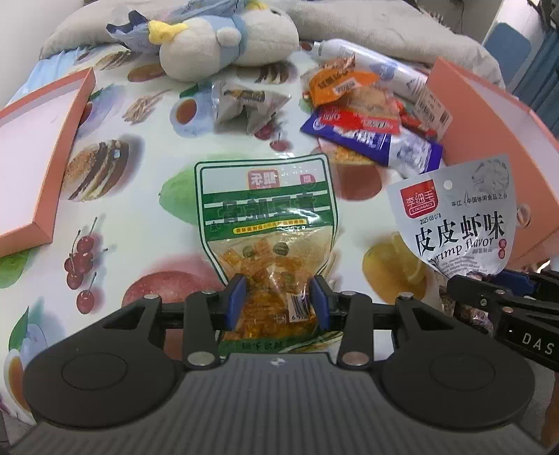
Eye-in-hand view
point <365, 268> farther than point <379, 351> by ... 4.3 cm.
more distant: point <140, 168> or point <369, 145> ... Point <369, 145>.
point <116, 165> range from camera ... 23.8 cm.
